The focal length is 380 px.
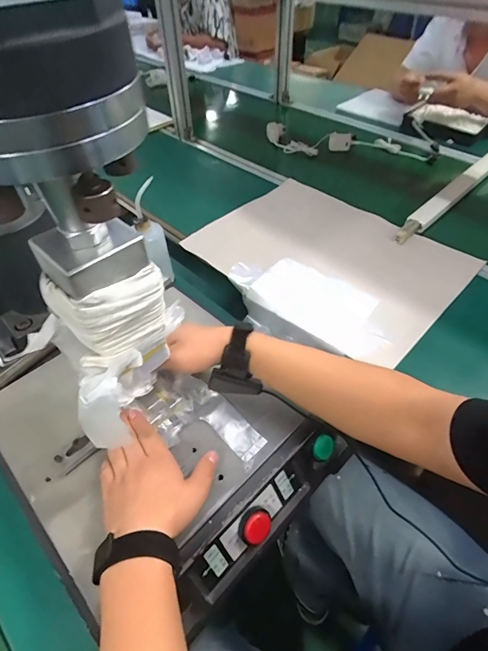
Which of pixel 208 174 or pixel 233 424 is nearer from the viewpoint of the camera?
pixel 233 424

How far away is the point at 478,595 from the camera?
499 millimetres

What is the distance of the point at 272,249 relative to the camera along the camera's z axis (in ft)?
2.671

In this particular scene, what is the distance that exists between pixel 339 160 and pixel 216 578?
111.5 centimetres

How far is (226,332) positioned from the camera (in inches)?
18.76

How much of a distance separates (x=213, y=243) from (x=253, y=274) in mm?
162

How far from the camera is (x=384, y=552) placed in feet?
1.875

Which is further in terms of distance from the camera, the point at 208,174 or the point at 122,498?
the point at 208,174

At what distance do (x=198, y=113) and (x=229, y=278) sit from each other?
2.090 metres

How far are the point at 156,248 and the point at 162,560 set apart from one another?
1.913 feet

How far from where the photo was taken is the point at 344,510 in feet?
2.092

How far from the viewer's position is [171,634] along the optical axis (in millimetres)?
296

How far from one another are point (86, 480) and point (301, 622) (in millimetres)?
796

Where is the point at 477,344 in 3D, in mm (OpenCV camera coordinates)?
(359, 30, 577)

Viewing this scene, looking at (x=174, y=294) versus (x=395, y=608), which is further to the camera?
(x=174, y=294)

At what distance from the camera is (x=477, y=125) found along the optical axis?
3.527 ft

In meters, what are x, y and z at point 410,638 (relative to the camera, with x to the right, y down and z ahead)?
(0.221, 0.414, 0.497)

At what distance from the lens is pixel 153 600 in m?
0.304

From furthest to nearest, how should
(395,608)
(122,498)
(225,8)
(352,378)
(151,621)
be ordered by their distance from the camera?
1. (225,8)
2. (395,608)
3. (352,378)
4. (122,498)
5. (151,621)

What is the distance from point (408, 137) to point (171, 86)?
700 millimetres

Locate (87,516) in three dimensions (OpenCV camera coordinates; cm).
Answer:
(-18.3, 22.4, 43.9)

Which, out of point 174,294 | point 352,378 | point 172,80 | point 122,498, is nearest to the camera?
point 122,498

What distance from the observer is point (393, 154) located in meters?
1.068
